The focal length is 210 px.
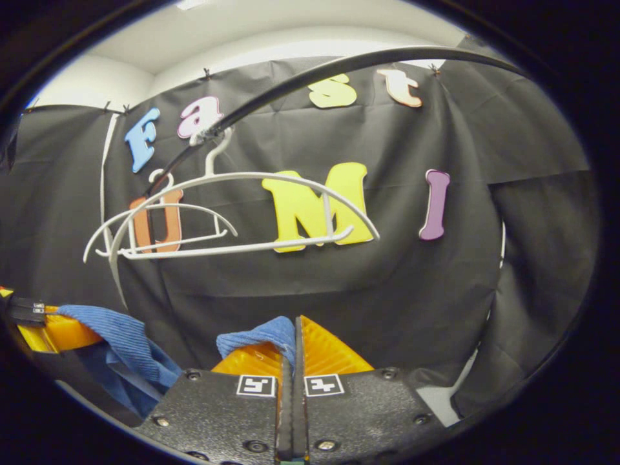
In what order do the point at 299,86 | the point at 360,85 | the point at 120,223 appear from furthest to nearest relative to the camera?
1. the point at 360,85
2. the point at 120,223
3. the point at 299,86

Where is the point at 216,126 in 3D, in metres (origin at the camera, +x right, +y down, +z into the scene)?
(-0.110, -0.149, 0.205)

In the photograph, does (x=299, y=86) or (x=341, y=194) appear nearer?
(x=299, y=86)

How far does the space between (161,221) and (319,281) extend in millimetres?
636

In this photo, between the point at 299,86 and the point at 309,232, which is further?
the point at 309,232

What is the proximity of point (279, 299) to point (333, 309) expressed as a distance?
0.214m

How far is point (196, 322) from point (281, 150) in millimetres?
844

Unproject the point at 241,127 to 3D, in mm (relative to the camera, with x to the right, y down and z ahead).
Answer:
(-249, -453, 661)

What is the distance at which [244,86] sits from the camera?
660 mm

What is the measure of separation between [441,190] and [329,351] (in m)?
0.826

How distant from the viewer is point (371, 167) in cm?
67.5

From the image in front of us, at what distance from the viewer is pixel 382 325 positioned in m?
0.763

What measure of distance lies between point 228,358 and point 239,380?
0.027 metres

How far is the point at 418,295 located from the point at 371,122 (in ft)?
2.613

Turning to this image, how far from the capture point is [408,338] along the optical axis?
2.514 ft

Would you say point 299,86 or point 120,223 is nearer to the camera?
point 299,86

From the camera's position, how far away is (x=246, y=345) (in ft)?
0.305

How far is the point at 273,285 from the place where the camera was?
73.6 cm

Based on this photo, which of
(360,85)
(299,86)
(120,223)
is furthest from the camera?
(360,85)

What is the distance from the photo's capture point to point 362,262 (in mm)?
724

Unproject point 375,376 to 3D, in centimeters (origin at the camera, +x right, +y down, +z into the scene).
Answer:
(2.8, 6.4, 6.0)

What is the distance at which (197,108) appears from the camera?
0.649m

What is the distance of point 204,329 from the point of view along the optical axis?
27.82 inches
